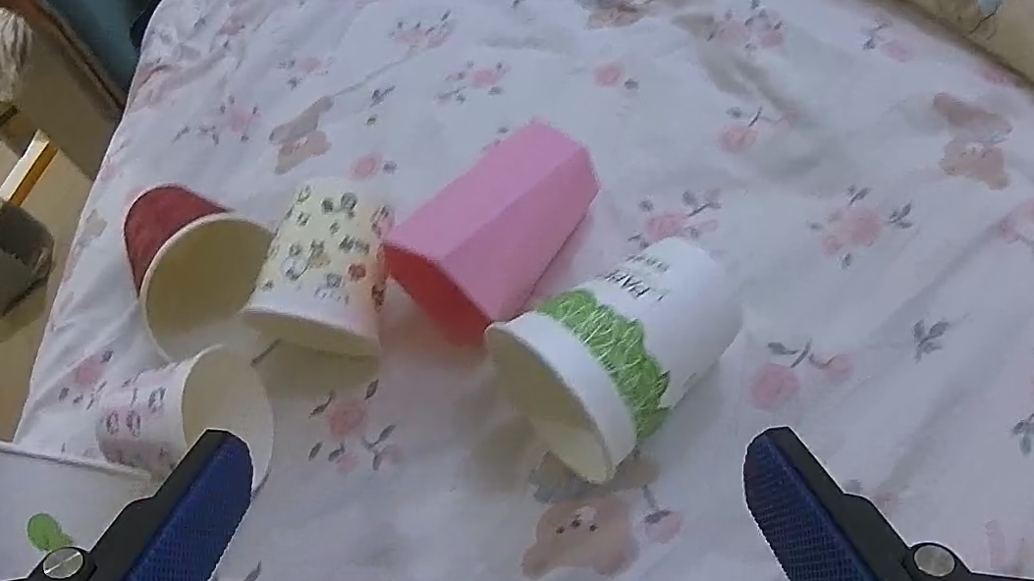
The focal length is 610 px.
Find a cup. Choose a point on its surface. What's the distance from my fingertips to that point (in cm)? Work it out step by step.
Where the fingertips would meet: pixel (502, 430), depth ≈ 12.9 cm
Cup: pixel (595, 365), depth ≈ 19.1 cm
Forward = object depth - fingertip depth = 19.1 - 12.9 = 6.2 cm
Right of the fingertips ≈ 3.1 cm
Down from the fingertips ≈ -0.4 cm
Distance = √(forward² + right² + down²) = √(6.2² + 3.1² + (-0.4)²) = 6.9 cm
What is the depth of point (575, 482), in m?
0.231
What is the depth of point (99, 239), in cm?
38.4
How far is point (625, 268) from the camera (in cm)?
22.6
